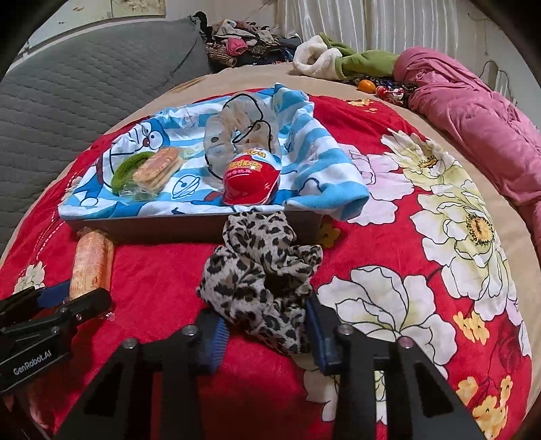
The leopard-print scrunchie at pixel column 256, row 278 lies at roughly 0.095 m from the camera.
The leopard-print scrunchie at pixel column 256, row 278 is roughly 0.053 m across.
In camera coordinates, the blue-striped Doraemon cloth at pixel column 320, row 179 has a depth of 0.138 m.
